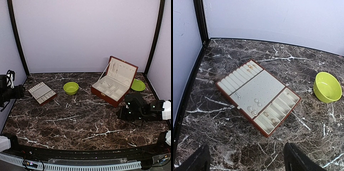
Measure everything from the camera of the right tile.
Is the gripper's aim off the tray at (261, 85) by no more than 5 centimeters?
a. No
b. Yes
a
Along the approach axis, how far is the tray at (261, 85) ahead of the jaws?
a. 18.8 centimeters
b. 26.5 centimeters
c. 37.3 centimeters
b
